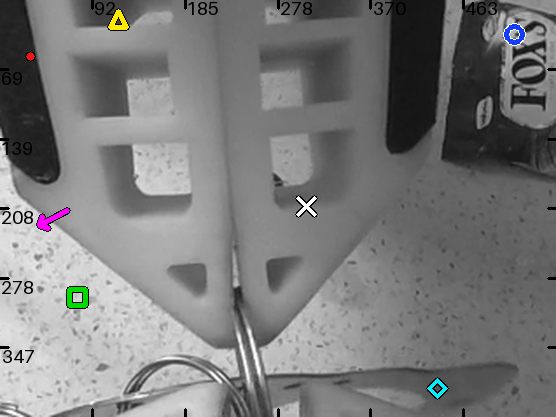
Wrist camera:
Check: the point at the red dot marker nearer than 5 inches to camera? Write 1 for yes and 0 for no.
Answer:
1
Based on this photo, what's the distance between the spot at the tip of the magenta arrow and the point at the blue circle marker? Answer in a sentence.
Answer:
The distance is about 12.0 inches.
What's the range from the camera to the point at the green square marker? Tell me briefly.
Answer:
Roughly 12.5 inches.
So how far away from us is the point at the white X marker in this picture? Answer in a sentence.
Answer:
I'd estimate 3.5 inches.
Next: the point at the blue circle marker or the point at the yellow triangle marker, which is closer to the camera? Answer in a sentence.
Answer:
That's the point at the yellow triangle marker.
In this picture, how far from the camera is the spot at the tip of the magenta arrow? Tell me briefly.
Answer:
Depth: 13.1 inches.
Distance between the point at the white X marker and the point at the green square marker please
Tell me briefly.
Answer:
~10.0 inches
